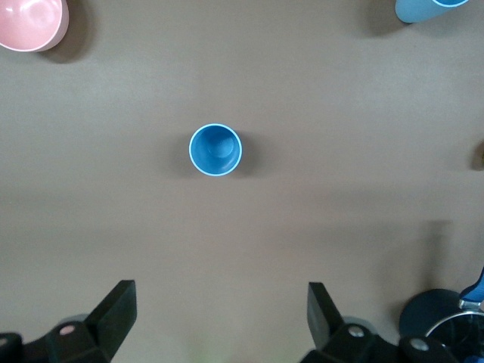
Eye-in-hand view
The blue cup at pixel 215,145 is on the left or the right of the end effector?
Left.
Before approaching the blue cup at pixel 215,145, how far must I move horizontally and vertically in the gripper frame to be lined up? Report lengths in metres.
Left by 0.04 metres / up by 0.08 metres.
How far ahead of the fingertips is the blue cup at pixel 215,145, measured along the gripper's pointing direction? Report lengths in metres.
0.39 metres.
